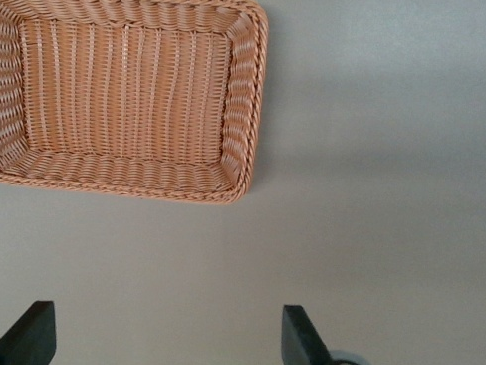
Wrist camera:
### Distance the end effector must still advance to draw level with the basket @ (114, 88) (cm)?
36.4 cm or so.

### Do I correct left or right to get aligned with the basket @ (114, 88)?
Hmm, left.

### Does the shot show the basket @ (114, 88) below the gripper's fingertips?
No.

